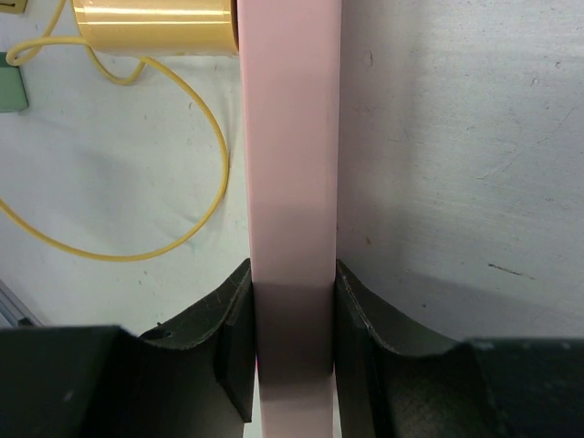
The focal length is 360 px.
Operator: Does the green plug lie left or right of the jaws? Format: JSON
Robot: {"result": "left"}
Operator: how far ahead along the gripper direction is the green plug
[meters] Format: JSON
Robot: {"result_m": 0.185}
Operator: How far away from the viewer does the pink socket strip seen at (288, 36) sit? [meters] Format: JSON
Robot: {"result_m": 0.089}
